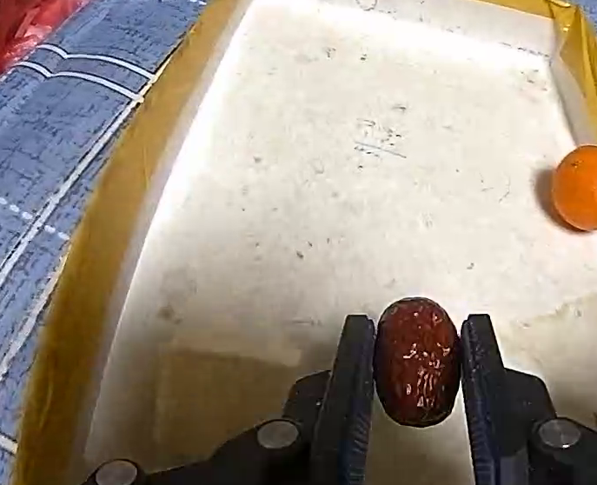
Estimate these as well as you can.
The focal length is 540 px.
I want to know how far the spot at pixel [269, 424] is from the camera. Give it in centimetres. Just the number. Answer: 8.7
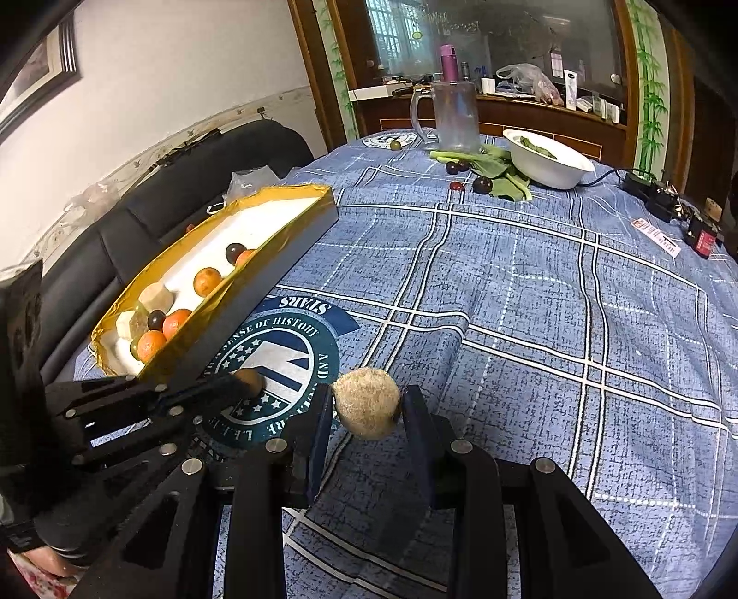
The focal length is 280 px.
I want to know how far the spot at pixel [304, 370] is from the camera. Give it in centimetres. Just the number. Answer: 18.7
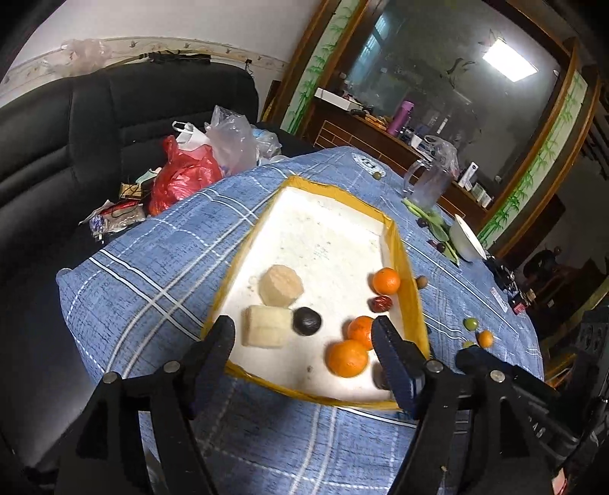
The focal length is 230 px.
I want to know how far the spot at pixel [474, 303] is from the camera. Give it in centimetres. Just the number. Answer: 38.8
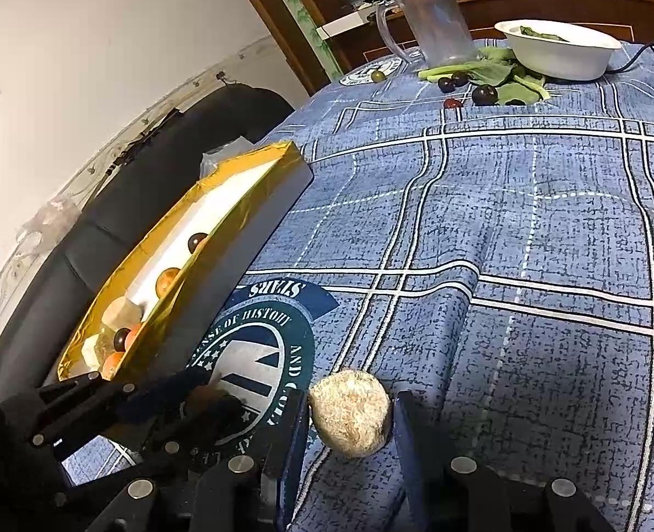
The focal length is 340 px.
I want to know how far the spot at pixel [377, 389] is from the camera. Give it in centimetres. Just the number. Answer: 11.4
